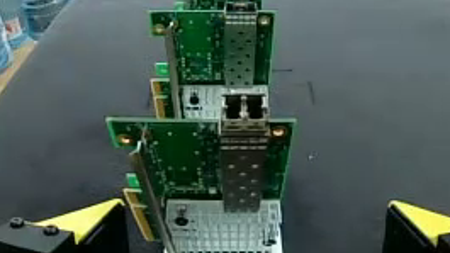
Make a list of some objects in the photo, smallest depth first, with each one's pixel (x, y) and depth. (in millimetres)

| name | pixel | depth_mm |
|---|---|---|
| green circuit board | [182, 158] | 128 |
| green circuit board | [209, 46] | 189 |

